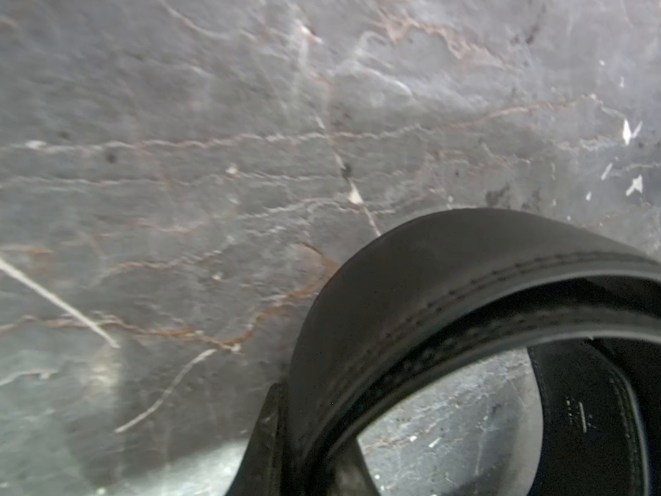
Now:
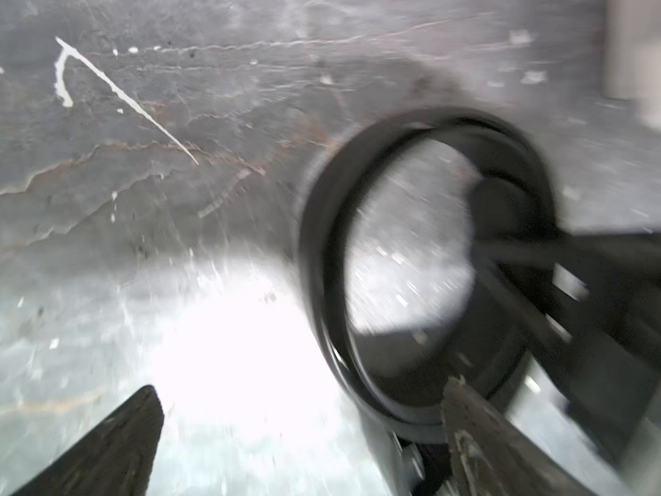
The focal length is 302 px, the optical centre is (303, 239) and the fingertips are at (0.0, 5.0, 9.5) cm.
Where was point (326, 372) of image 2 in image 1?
out of view
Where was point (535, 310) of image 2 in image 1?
out of view
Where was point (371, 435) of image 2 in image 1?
out of view
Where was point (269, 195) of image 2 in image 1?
[246, 383]
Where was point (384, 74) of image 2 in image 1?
[443, 185]
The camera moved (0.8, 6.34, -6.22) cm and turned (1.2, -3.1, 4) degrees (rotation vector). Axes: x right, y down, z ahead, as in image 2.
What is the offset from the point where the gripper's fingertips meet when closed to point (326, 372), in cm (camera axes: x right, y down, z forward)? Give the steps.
In image 1: out of view, so can't triangulate
Depth by eye ≈ 17.3 cm
Right of the camera ≈ 1.3 cm
Down from the camera ≈ 7.2 cm
From the fingertips = (right, down, depth) - fingertips = (1.3, 7.2, 17.3) - (0.0, 5.0, 9.5) = (1.3, 2.2, 7.8) cm
Would the fingertips close on that exact spot? no
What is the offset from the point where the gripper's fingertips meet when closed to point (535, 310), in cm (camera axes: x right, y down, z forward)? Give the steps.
In image 1: out of view, so can't triangulate
Depth by eye ≈ 14.9 cm
Right of the camera ≈ 11.5 cm
Down from the camera ≈ 3.3 cm
From the fingertips = (right, down, depth) - fingertips = (11.5, 3.3, 14.9) - (0.0, 5.0, 9.5) = (11.5, -1.7, 5.4) cm
Would the fingertips close on that exact spot? no
